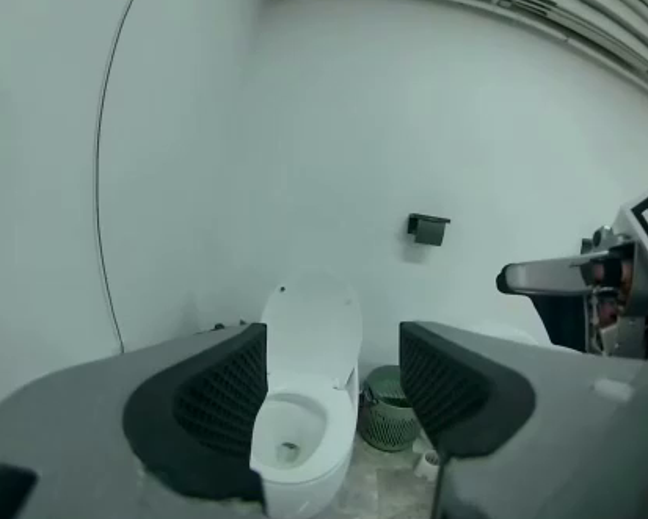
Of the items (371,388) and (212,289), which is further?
(212,289)

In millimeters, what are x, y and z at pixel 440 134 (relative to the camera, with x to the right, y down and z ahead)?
(602, -630, 1021)

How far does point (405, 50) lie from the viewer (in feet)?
3.155

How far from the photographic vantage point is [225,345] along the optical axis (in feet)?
0.251

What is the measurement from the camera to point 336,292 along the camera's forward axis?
896mm

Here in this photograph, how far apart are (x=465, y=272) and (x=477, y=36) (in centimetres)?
142.9

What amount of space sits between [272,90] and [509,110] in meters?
1.374

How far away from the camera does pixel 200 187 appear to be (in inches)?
42.66

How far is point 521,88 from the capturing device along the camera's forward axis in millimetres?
883

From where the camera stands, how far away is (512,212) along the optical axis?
1024mm

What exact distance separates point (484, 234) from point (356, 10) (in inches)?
60.99

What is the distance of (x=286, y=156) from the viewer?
1.162 m

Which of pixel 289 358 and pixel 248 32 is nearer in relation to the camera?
pixel 289 358

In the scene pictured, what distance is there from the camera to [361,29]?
0.972m

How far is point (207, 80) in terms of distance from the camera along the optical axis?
86.7cm

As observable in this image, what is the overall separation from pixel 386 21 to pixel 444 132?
80.8cm

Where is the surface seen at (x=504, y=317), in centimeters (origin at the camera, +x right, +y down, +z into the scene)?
(97.2, 35.9, 111.6)

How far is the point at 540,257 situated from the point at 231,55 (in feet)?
6.745

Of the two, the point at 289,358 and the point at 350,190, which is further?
the point at 350,190

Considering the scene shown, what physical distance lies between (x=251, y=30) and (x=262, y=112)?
0.596 meters

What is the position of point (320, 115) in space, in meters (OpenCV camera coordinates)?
(-0.024, -0.758, 1.101)
